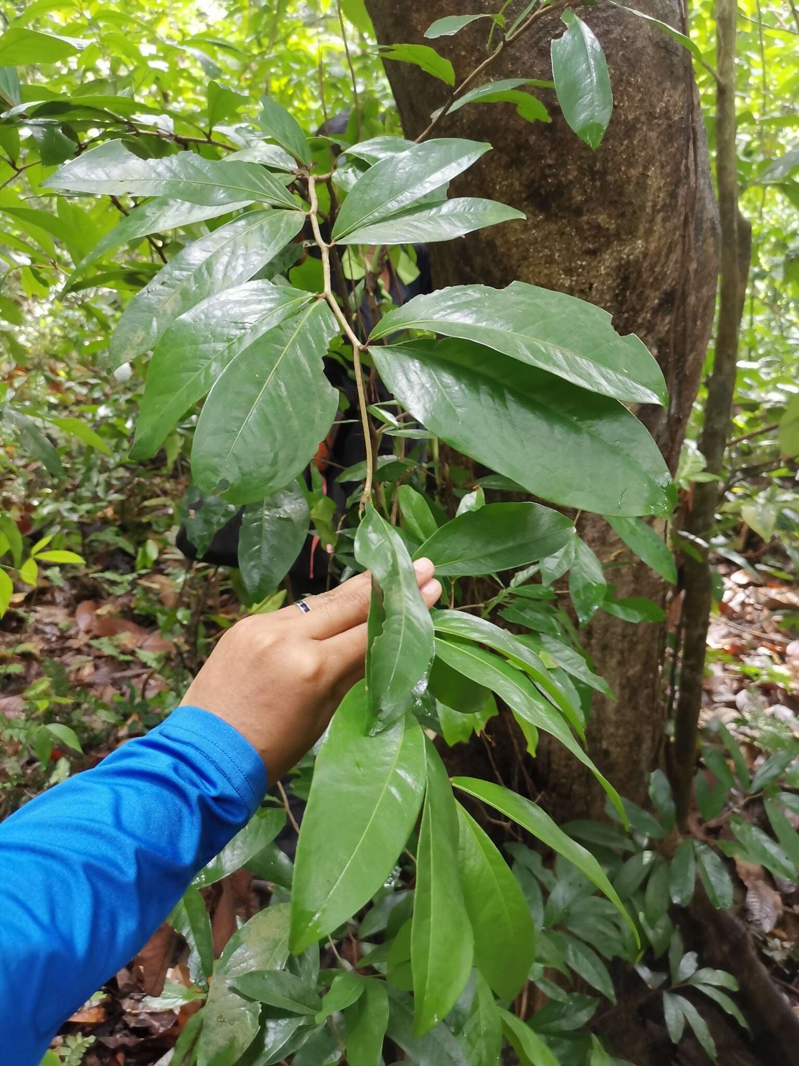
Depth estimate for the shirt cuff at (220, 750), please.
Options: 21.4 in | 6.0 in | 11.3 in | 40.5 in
21.4 in
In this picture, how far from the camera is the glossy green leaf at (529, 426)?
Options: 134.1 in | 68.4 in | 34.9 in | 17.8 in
17.8 in
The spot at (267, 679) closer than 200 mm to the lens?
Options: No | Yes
No
